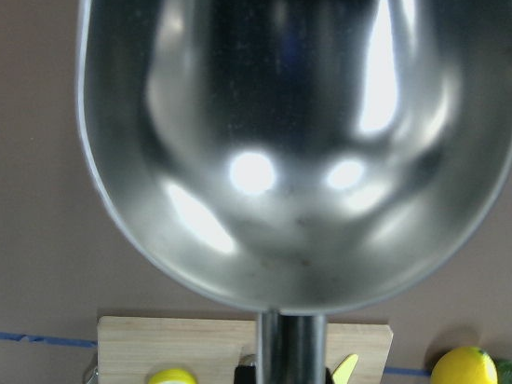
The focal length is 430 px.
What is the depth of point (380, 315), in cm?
49.9
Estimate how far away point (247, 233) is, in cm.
12.6
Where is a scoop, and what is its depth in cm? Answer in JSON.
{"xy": [302, 104], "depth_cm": 13.6}
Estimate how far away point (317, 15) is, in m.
0.137
